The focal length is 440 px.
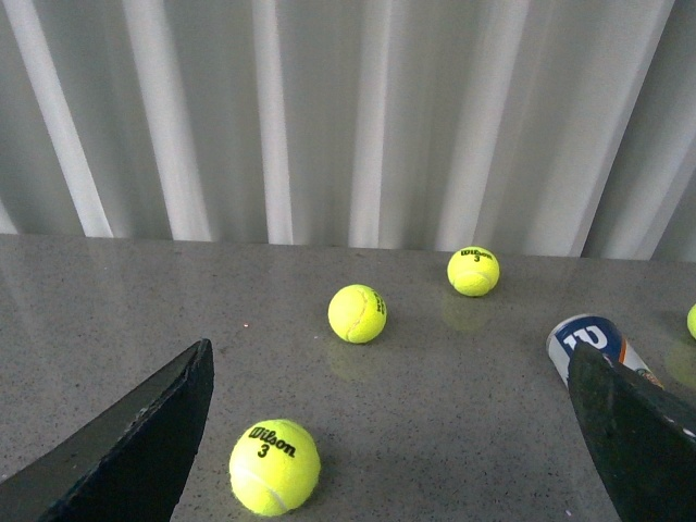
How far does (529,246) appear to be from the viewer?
726 mm

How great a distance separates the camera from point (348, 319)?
0.48m

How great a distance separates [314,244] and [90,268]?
0.34 metres

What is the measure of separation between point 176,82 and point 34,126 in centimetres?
24.4

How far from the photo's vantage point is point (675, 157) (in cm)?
61.6

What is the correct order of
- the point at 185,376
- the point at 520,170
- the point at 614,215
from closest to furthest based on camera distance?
the point at 185,376
the point at 520,170
the point at 614,215

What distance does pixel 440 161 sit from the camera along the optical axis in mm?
648

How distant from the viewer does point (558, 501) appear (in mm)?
354

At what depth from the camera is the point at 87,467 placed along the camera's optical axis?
0.204ft

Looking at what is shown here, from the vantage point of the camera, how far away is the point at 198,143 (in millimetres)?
623

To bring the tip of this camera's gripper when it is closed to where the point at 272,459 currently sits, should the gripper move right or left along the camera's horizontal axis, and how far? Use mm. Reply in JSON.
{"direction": "left", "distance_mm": 62}

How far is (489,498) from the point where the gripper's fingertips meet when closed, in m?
0.32

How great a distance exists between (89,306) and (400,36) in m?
0.52

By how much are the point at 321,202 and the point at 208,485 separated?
44.8 centimetres

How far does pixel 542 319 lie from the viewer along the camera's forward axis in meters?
0.57

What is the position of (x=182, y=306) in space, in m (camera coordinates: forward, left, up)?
(0.554, 0.211, -0.049)

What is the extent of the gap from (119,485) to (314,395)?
0.39m

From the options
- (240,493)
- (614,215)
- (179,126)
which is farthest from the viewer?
(614,215)

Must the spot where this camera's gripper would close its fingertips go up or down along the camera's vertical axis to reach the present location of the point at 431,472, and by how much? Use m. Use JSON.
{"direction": "down", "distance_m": 0.155}

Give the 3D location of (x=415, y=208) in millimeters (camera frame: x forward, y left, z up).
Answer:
(690, -109, 94)

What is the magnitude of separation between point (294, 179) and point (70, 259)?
0.35 meters

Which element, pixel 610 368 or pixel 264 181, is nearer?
pixel 610 368

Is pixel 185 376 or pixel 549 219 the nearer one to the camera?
pixel 185 376

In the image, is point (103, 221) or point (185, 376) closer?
point (185, 376)

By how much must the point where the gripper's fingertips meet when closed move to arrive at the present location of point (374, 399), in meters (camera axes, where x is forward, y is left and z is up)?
(0.336, -0.019, -0.112)

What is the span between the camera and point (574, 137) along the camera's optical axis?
2.019 ft

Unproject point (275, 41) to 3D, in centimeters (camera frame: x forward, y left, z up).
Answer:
(53.7, 8.9, 28.1)
